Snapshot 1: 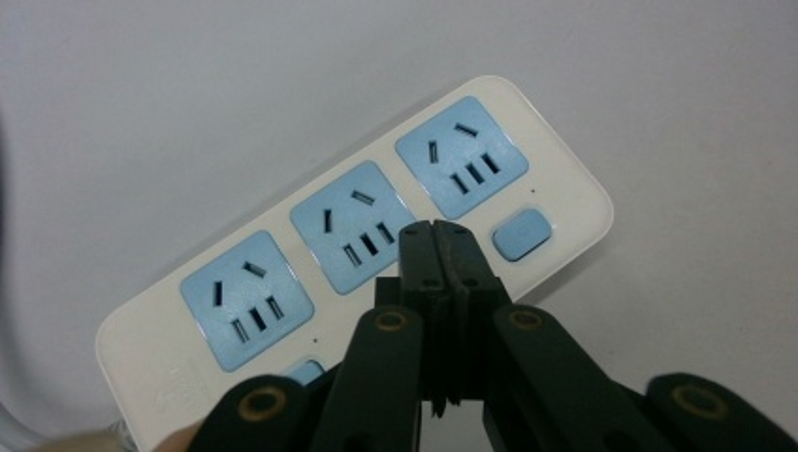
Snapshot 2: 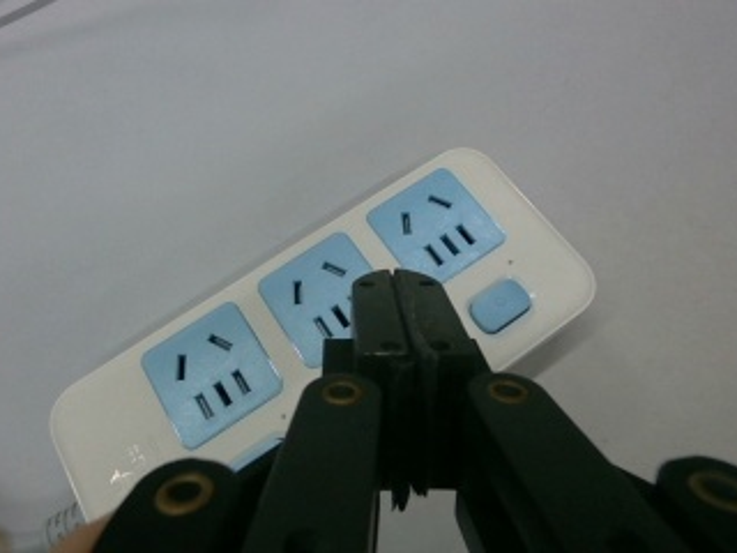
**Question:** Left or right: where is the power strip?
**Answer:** left

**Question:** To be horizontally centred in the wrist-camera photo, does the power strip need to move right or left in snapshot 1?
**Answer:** right

